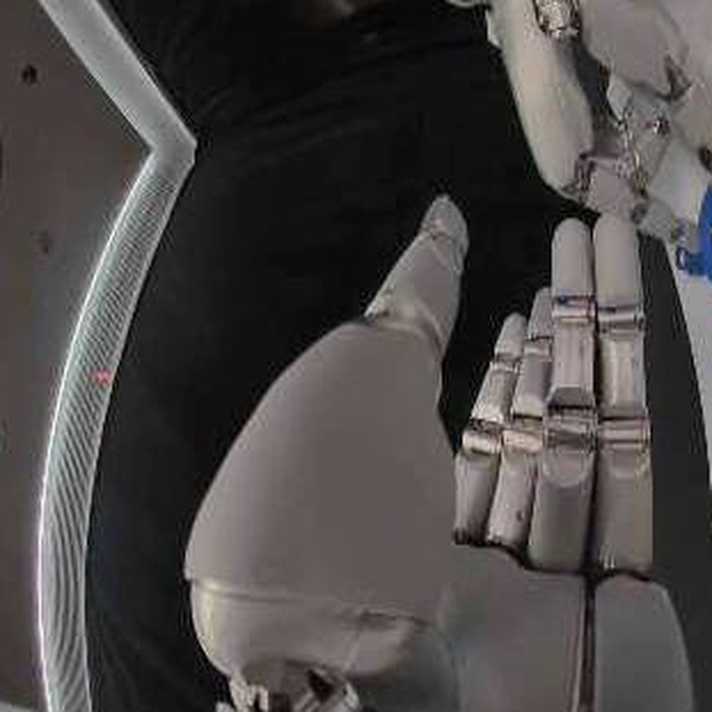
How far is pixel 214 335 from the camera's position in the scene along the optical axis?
2.980ft

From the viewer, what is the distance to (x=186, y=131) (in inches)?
57.61

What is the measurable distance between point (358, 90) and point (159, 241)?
3.440ft

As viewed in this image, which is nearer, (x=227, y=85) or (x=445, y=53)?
(x=445, y=53)

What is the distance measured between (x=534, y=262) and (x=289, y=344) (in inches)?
23.31

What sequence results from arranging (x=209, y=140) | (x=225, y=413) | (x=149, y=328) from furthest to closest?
(x=209, y=140) > (x=149, y=328) > (x=225, y=413)

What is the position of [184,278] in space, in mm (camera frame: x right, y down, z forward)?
(-663, -234, 1101)

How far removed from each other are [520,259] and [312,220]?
59.4 cm

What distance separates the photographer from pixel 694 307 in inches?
5.25

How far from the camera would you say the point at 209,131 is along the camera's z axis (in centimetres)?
149.5

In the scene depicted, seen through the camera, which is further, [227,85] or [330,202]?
[227,85]

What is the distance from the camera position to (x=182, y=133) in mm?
1446

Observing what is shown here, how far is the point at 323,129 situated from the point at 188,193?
2.557 feet

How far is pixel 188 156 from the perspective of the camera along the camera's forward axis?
4.910 ft

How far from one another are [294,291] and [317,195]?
28.4 cm

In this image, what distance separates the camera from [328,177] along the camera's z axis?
943mm

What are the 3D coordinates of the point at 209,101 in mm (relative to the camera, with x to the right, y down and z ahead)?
(-823, -1056, 1378)

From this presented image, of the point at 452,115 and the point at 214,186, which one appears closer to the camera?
the point at 452,115

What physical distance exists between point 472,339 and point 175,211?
1.50 m

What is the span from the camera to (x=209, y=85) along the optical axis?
1313 millimetres

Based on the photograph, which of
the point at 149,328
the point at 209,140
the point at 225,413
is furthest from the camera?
the point at 209,140

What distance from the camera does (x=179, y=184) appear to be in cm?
144.1

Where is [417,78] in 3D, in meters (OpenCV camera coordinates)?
(0.192, -0.829, 0.969)
